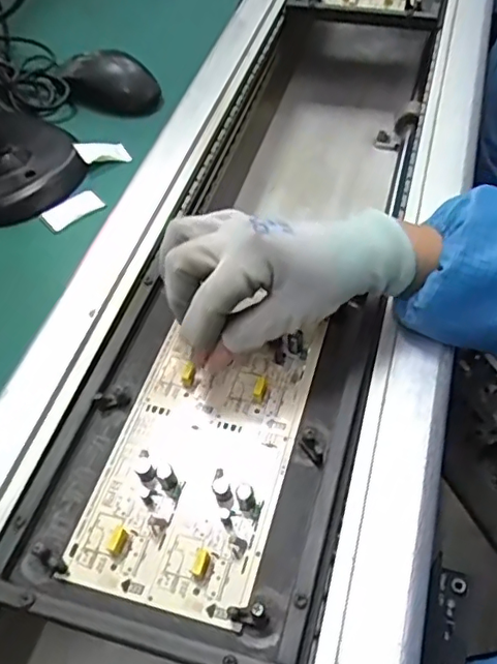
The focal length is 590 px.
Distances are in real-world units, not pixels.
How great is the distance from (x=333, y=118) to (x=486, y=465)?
1.503ft

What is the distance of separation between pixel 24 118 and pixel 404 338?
1.340 feet

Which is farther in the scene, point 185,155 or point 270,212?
point 270,212

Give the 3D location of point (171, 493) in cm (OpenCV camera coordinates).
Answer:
(-4.4, 9.3, 34.1)

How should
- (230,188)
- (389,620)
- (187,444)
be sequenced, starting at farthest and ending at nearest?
1. (230,188)
2. (187,444)
3. (389,620)

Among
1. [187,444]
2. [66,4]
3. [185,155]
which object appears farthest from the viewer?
[66,4]

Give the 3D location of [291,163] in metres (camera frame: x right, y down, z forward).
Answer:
(0.051, -0.197, 0.686)

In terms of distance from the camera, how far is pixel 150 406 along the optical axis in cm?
37.8

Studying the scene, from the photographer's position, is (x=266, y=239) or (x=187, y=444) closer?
(x=266, y=239)

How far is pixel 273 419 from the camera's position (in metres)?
0.36

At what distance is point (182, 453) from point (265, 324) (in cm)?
9.4

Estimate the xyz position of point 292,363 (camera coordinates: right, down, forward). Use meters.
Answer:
(0.030, 0.021, 0.388)

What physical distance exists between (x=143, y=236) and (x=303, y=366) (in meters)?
0.17

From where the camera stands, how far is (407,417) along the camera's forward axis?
347 mm

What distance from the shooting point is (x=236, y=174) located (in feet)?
1.95

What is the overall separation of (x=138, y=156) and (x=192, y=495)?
32.3 cm

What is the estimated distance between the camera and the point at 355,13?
2.127ft

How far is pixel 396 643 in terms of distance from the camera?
275 mm

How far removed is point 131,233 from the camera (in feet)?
1.51

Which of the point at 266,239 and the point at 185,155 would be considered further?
the point at 185,155

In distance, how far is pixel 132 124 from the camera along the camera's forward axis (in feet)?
1.83

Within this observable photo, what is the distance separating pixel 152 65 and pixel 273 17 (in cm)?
29.7

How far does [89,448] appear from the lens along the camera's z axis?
1.201ft
